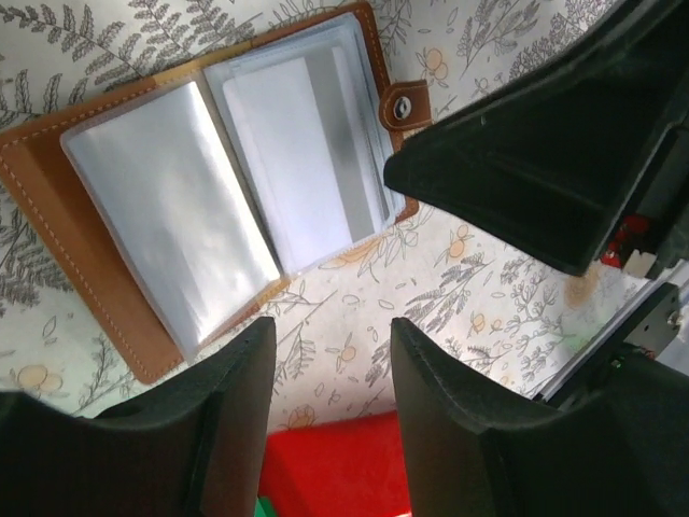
distance to the surface at (1, 343) minus distance to the surface at (459, 431):
11.0 centimeters.
the pale credit card at (297, 162) distance to camera:
19.7 centimeters.
the card holder at (206, 195) distance from lens:
17.8 centimeters.
range to the surface at (440, 390):
8.5 centimeters.
estimated 3D distance, the pale credit card at (297, 162) to the surface at (440, 390):
13.5 centimeters.
less depth (the surface at (612, 201) vs the surface at (106, 229)):
The surface at (612, 201).
